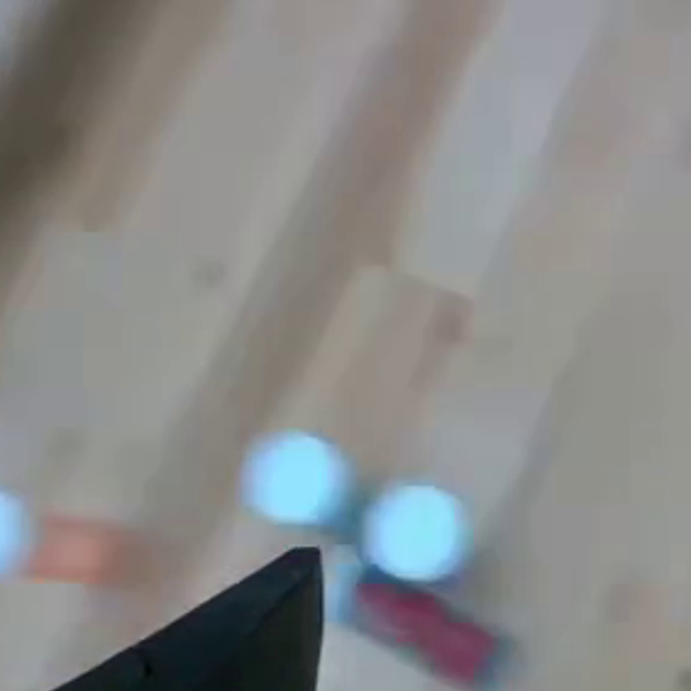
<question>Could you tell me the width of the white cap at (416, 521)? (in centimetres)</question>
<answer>2.9</answer>
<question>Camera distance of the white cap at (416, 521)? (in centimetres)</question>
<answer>21.7</answer>
